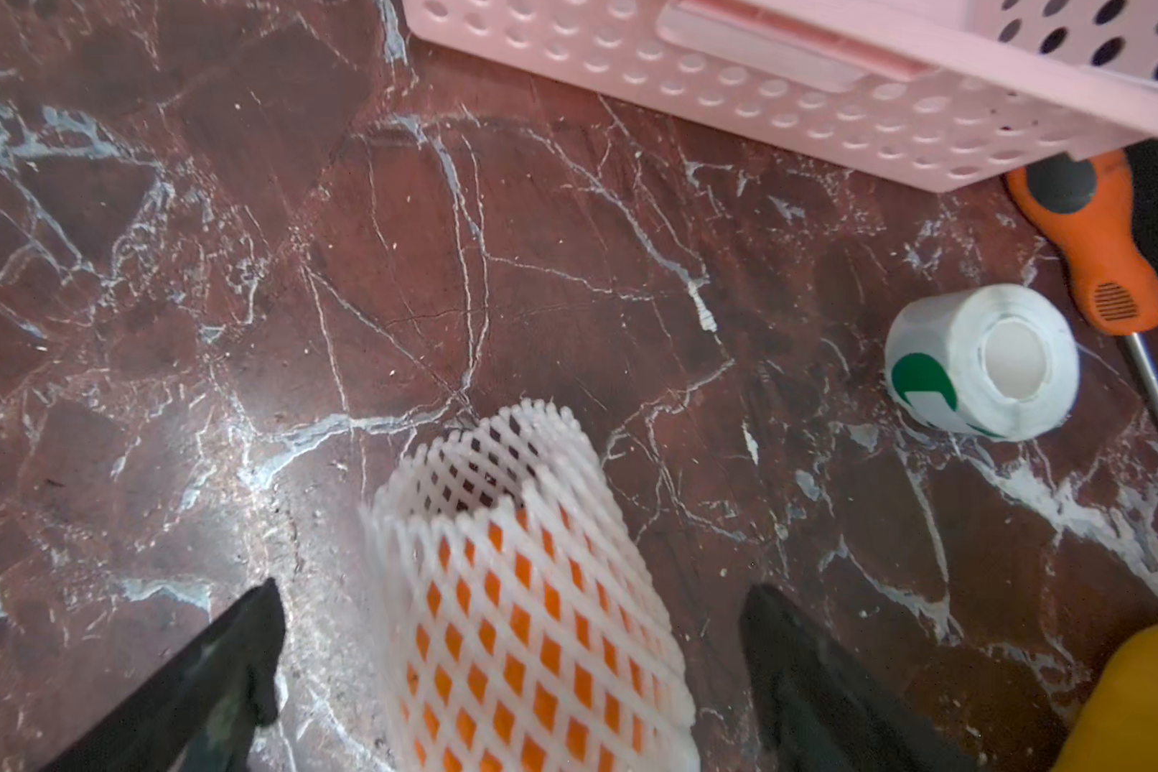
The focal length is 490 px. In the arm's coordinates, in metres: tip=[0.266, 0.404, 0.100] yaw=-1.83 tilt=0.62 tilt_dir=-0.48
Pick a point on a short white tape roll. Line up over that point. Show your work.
Short white tape roll: pixel (984, 366)
Going straight down, the gripper lands at: (503, 587)
Offset right in the picture ≈ 0.183 m
Offset up in the picture ≈ 0.053 m
Picture right, in the arm's axes = (cos(yaw), sin(yaw)) = (cos(-1.83), sin(-1.83)) = (-0.256, -0.967)
Picture up, in the arm's axes = (-sin(yaw), cos(yaw)) = (0.967, -0.256)
Move = offset right × picture right + offset up × picture up = 0.183 × (-0.256, -0.967) + 0.053 × (0.967, -0.256) = (0.004, -0.191) m
Target = tip + move = (0.266, 0.404) + (0.004, -0.191) = (0.270, 0.213) m
Distance to move = √(0.004² + (-0.191)²) = 0.191 m
Lined up before the move (within 0.02 m)? 0.191 ≥ 0.02, so no
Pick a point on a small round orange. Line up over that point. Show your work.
Small round orange: pixel (507, 671)
Going straight down, the gripper lands at: (503, 587)
Offset right in the picture ≈ 0.001 m
Offset up in the picture ≈ -0.015 m
Picture right, in the arm's axes = (cos(yaw), sin(yaw)) = (cos(-1.83), sin(-1.83)) = (-0.256, -0.967)
Picture up, in the arm's axes = (-sin(yaw), cos(yaw)) = (0.967, -0.256)
Move = offset right × picture right + offset up × picture up = 0.001 × (-0.256, -0.967) + (-0.015) × (0.967, -0.256) = (-0.015, 0.003) m
Target = tip + move = (0.266, 0.404) + (-0.015, 0.003) = (0.251, 0.407) m
Distance to move = √((-0.015)² + 0.003²) = 0.015 m
Lined up before the move (within 0.02 m)? 0.015 < 0.02, so yes
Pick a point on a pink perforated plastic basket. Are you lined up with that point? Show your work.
Pink perforated plastic basket: pixel (727, 98)
Going straight down, the gripper lands at: (503, 587)
Offset right in the picture ≈ 0.086 m
Offset up in the picture ≈ 0.142 m
Picture right, in the arm's axes = (cos(yaw), sin(yaw)) = (cos(-1.83), sin(-1.83)) = (-0.256, -0.967)
Picture up, in the arm's axes = (-sin(yaw), cos(yaw)) = (0.967, -0.256)
Move = offset right × picture right + offset up × picture up = 0.086 × (-0.256, -0.967) + 0.142 × (0.967, -0.256) = (0.115, -0.120) m
Target = tip + move = (0.266, 0.404) + (0.115, -0.120) = (0.381, 0.284) m
Distance to move = √(0.115² + (-0.120)²) = 0.166 m
Lined up (within 0.02 m)? 0.166 ≥ 0.02, so no
